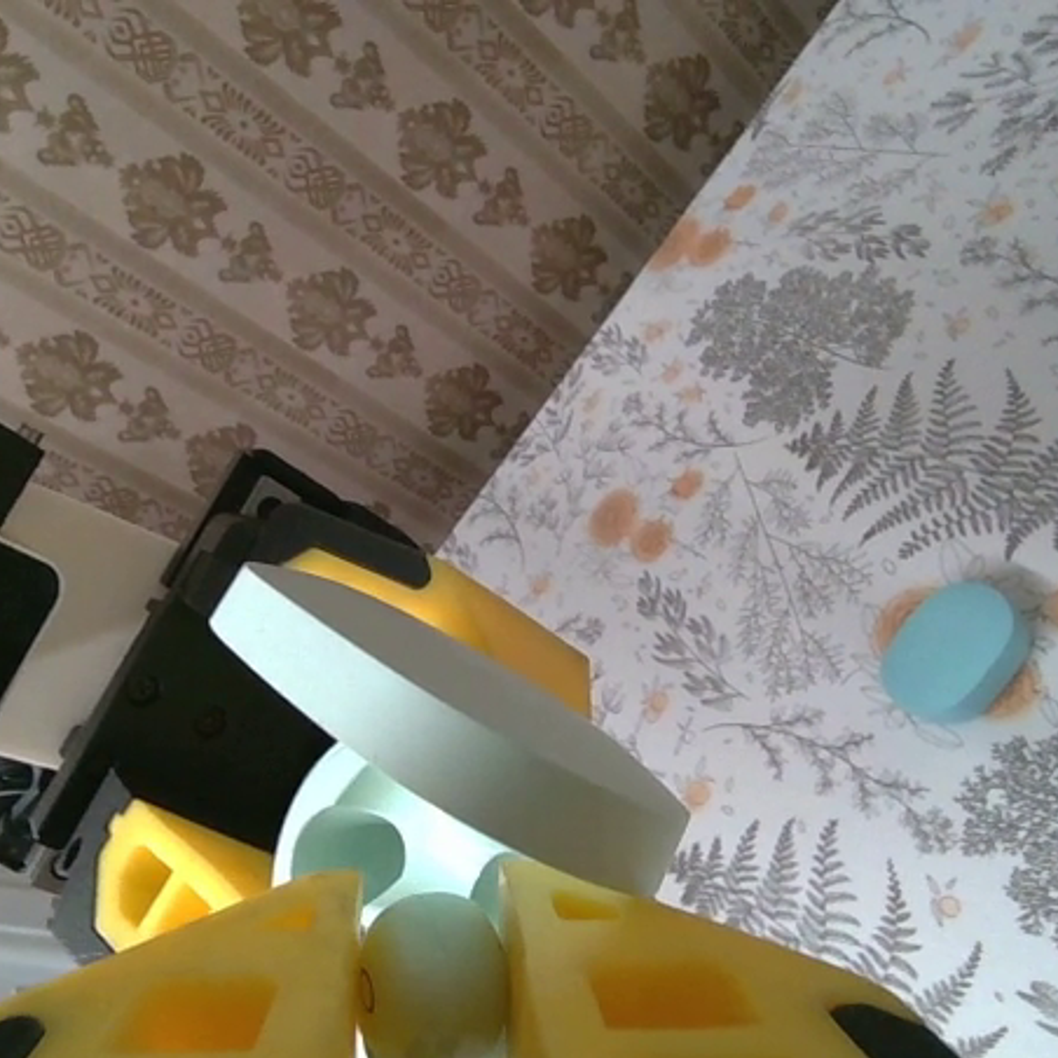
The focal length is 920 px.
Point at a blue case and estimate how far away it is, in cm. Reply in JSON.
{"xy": [958, 651], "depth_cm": 36.0}
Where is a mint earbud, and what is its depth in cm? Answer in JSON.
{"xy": [431, 984], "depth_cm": 8.2}
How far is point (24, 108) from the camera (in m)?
0.567
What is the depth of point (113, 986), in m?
0.068
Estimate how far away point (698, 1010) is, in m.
0.071
